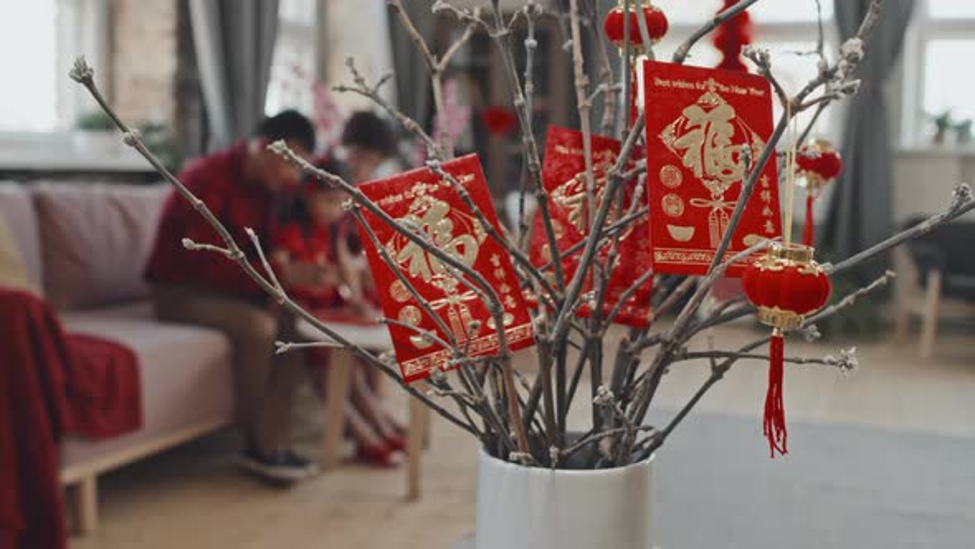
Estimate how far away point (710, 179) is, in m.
0.59
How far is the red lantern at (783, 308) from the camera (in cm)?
54.2
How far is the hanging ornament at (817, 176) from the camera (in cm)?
81.9
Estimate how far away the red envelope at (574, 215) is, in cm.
70.5
